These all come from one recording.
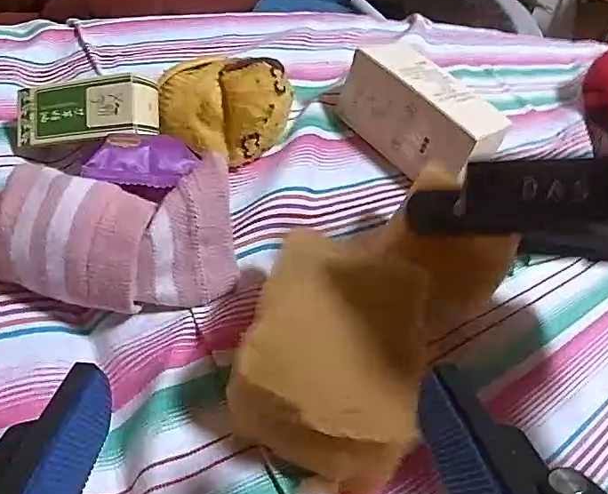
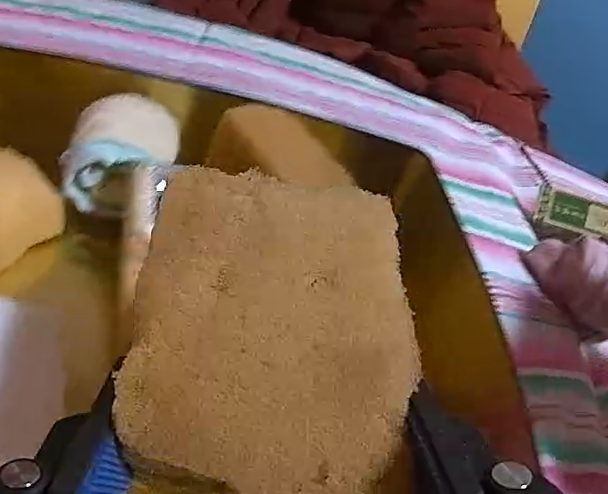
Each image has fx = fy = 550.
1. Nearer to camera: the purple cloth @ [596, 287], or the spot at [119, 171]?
the spot at [119, 171]
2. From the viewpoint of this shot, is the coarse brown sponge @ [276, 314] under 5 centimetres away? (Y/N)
N
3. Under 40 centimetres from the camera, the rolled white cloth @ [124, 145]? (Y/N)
Y
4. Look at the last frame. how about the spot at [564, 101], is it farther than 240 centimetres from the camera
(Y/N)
N
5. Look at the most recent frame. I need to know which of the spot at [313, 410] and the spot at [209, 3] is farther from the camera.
the spot at [209, 3]
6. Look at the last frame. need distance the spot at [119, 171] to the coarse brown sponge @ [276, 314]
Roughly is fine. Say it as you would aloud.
fifteen centimetres
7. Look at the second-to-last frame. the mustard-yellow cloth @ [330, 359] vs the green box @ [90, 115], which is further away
the green box
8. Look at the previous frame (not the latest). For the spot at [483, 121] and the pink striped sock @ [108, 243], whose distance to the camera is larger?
the spot at [483, 121]
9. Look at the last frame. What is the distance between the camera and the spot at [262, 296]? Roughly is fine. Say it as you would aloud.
eleven centimetres
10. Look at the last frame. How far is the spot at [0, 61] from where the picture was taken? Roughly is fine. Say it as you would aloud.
twenty-six centimetres
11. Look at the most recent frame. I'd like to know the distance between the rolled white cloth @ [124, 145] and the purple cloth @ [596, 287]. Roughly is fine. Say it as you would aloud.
thirty centimetres
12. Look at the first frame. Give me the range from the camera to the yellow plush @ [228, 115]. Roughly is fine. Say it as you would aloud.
twenty-seven centimetres
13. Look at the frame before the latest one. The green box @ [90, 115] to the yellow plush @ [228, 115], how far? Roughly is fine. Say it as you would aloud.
seven centimetres
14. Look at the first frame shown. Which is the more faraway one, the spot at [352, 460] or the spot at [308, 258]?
the spot at [308, 258]
